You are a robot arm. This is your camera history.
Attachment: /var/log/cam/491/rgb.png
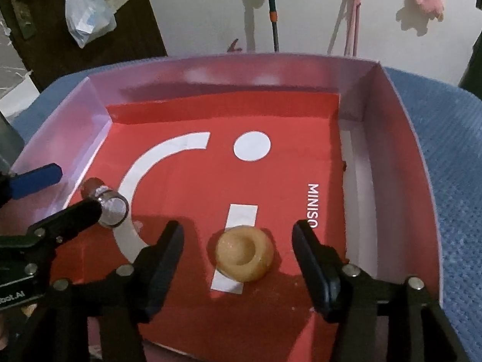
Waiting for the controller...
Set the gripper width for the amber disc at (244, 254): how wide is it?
3.6 cm.

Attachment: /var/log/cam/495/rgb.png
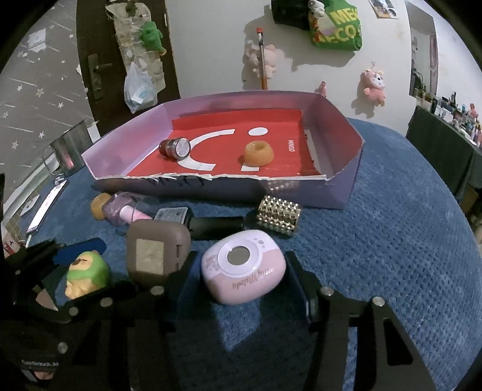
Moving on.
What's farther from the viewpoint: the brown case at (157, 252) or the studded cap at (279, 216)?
The studded cap.

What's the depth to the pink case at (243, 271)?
9.8 cm.

